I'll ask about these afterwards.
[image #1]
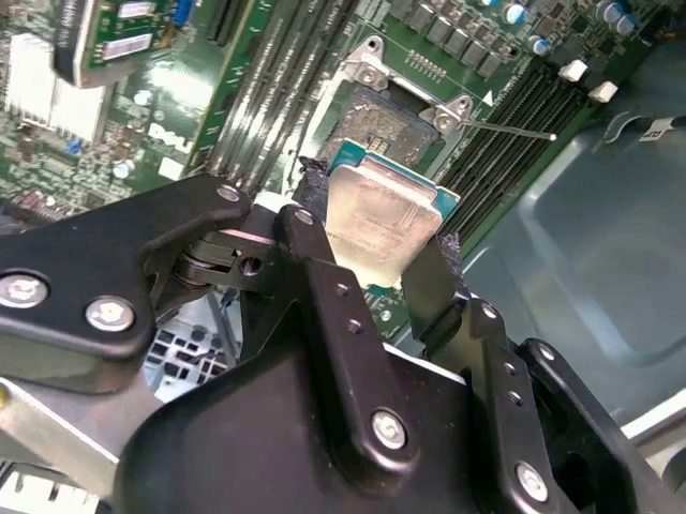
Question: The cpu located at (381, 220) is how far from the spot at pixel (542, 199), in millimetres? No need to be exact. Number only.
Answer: 139

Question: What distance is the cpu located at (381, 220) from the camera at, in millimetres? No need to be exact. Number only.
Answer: 146

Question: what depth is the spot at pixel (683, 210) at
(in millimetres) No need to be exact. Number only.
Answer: 160

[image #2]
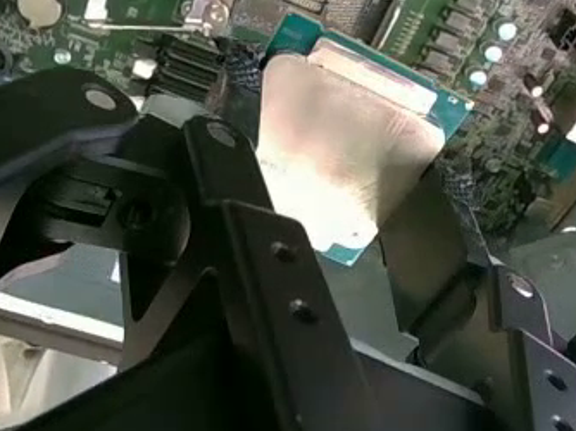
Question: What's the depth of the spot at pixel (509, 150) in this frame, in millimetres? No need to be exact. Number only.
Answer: 360

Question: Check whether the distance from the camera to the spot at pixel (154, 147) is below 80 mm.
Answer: No

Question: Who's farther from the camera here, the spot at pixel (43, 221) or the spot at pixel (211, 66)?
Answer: spot at pixel (211, 66)

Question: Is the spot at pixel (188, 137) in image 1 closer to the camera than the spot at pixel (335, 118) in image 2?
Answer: No

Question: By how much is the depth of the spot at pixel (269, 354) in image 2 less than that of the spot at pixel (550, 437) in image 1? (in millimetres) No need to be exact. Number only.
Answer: 30

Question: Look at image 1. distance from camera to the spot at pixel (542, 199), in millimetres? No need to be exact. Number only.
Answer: 240

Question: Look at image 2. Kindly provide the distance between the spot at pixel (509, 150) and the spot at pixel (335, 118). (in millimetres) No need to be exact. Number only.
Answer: 239

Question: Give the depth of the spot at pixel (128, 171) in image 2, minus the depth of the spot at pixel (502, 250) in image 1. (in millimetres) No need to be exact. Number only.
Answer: -147

